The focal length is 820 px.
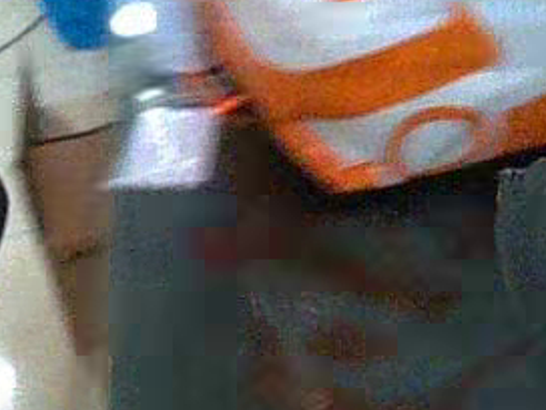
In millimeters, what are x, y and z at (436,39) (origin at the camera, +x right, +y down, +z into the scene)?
(79, -81, 406)

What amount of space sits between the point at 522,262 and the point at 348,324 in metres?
0.340

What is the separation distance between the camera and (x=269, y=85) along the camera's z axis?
463mm

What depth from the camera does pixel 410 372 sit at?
41.9 centimetres

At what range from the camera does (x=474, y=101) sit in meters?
0.432

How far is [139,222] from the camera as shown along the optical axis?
50.0 cm

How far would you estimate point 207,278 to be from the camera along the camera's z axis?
46.6cm

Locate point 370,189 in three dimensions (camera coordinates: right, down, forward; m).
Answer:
(0.057, -0.010, 0.497)

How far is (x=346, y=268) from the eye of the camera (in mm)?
463

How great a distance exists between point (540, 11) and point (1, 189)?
1.146 feet

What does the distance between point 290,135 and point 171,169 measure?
8.8 centimetres

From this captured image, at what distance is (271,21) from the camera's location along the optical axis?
0.425 m

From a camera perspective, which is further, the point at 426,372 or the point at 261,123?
the point at 261,123

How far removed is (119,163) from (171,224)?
69 millimetres

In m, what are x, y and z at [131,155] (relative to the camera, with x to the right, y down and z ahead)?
(-0.094, -0.033, 0.536)

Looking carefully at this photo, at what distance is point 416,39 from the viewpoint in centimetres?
40.6

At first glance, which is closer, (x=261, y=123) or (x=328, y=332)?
(x=328, y=332)

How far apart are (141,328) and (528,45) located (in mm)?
247

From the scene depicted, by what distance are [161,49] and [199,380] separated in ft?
0.885

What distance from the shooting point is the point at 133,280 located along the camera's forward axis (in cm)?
47.1
